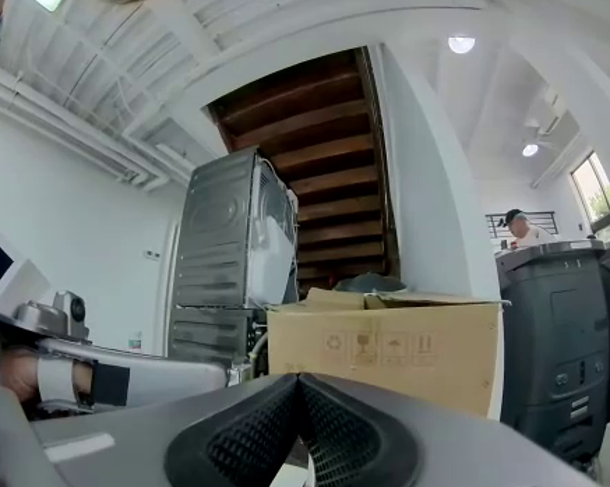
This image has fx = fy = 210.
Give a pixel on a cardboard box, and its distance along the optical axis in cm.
column 391, row 345, 37.4 cm
